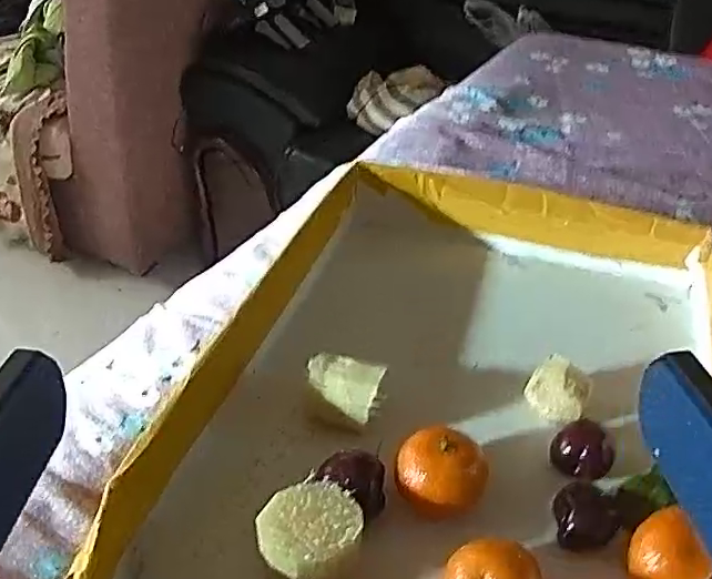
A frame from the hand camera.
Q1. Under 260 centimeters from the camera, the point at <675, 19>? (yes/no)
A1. yes

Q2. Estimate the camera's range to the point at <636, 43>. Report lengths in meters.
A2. approx. 1.410 meters

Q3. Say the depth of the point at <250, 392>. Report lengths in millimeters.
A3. approx. 322 millimeters

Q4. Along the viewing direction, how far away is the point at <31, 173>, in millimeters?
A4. approx. 1533 millimeters

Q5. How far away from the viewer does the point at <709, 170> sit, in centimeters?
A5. approx. 51.6 centimeters

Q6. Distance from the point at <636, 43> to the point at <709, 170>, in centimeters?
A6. approx. 106.4 centimeters

